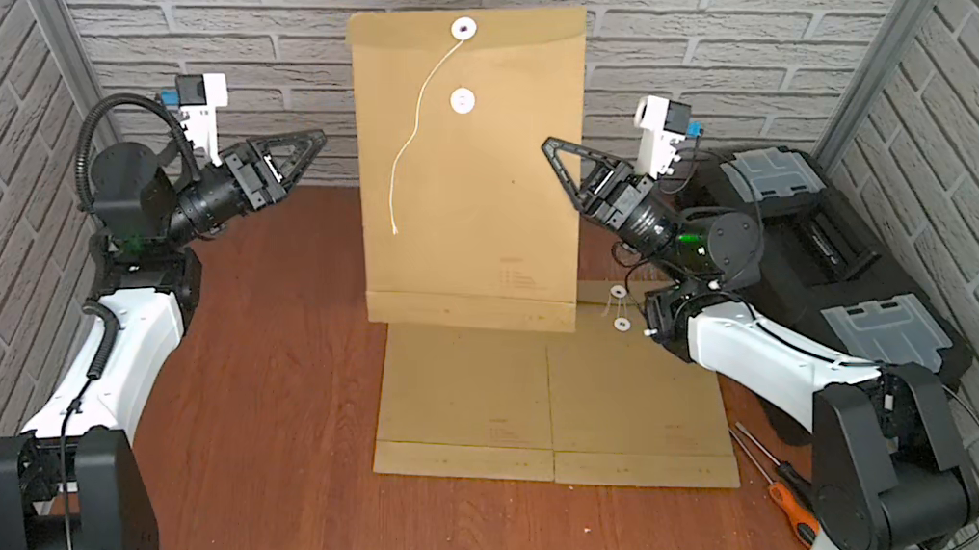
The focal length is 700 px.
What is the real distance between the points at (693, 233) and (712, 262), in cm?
3.4
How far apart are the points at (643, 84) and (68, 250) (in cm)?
92.4
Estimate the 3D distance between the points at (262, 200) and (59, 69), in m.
0.566
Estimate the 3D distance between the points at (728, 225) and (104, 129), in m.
0.956
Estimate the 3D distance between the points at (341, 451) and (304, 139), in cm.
44.6
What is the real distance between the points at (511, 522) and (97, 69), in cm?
89.7
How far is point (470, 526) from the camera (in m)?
0.879
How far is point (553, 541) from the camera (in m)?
0.868
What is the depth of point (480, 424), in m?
0.955
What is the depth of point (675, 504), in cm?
89.8
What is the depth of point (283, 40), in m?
1.041
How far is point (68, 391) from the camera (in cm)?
50.4
